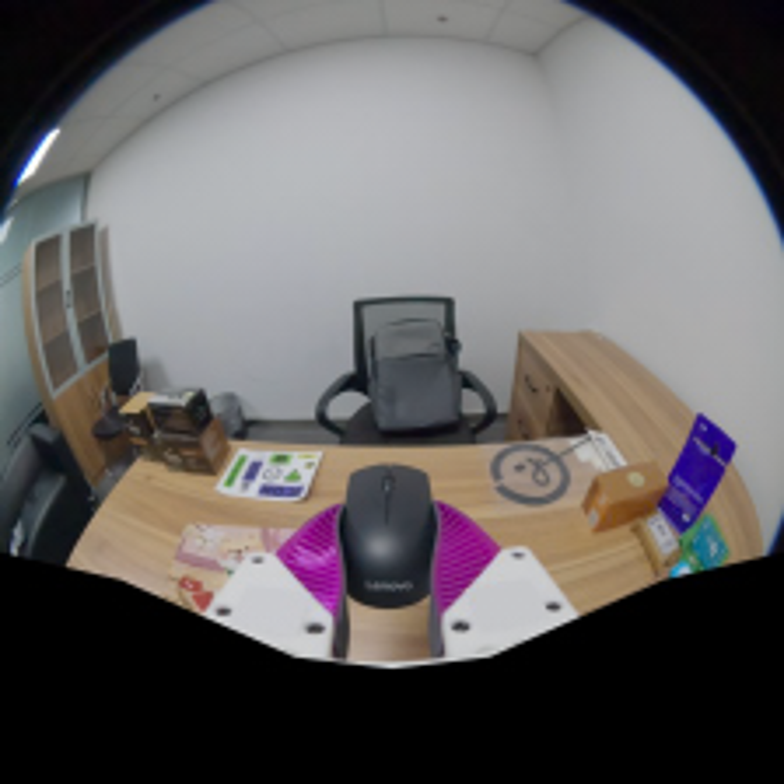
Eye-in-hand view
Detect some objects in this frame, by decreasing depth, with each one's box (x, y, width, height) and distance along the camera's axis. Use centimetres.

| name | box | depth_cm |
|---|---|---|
| gray trash bin | [210, 392, 35, 49] | 181.4 |
| black office chair | [315, 298, 182, 146] | 124.4 |
| gray backpack | [368, 318, 94, 112] | 111.6 |
| wooden cabinet | [508, 332, 84, 109] | 104.1 |
| white sticker sheet | [217, 448, 105, 52] | 55.4 |
| brown cardboard box | [158, 416, 73, 56] | 51.5 |
| brown cardboard box | [584, 462, 84, 70] | 34.4 |

